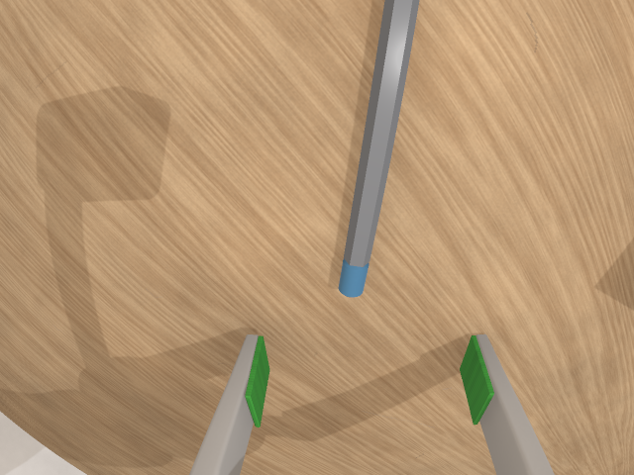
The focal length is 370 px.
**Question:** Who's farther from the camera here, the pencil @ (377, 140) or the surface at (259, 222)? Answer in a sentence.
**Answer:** For the pencil @ (377, 140) versus the surface at (259, 222), the deeper object is the surface at (259, 222).

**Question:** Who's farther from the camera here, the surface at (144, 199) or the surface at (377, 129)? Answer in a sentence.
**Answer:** For the surface at (144, 199) versus the surface at (377, 129), the deeper object is the surface at (144, 199).

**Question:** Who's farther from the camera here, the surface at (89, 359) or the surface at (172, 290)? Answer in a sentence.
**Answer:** For the surface at (89, 359) versus the surface at (172, 290), the deeper object is the surface at (89, 359).

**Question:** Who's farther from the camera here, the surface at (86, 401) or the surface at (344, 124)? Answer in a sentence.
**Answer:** For the surface at (86, 401) versus the surface at (344, 124), the deeper object is the surface at (86, 401).

